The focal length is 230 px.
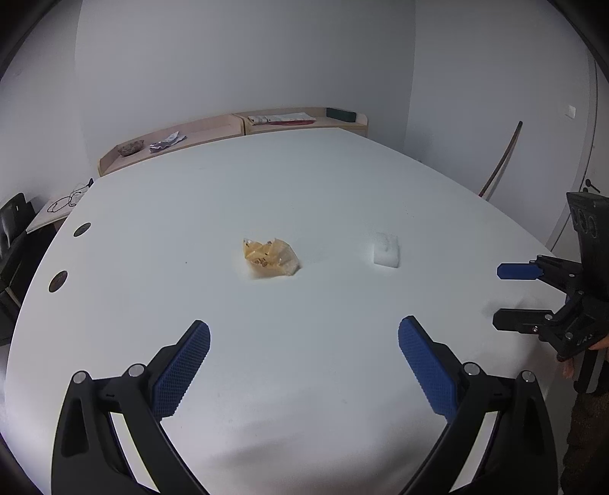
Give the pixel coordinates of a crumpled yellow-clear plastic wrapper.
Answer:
(271, 256)

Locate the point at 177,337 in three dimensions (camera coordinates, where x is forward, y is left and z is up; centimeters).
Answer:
(21.2, 13.5, -9.2)

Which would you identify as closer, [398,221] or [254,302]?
[254,302]

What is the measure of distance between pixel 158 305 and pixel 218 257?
0.109m

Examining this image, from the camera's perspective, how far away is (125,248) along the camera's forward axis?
12.75 inches

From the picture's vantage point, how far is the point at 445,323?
0.751 feet

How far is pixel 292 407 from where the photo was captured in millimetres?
167

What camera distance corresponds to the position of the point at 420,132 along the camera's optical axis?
5.876 feet

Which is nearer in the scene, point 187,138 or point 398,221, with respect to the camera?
point 398,221

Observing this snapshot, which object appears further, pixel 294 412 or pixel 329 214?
pixel 329 214

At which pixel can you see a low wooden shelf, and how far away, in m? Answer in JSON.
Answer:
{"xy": [213, 130], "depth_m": 1.178}

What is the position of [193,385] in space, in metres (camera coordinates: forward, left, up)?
(0.174, 0.102, -0.124)

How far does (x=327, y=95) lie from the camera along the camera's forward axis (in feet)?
4.720

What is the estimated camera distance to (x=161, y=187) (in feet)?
1.694

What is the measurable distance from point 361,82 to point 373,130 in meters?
0.460

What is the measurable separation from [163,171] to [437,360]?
0.784m

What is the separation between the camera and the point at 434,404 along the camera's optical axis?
0.064 meters

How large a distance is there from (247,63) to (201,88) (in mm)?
320

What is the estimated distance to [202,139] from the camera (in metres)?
0.993

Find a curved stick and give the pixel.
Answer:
(502, 160)

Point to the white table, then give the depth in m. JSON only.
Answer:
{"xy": [267, 183], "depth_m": 0.503}

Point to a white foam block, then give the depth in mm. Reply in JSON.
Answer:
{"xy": [385, 249], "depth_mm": 299}
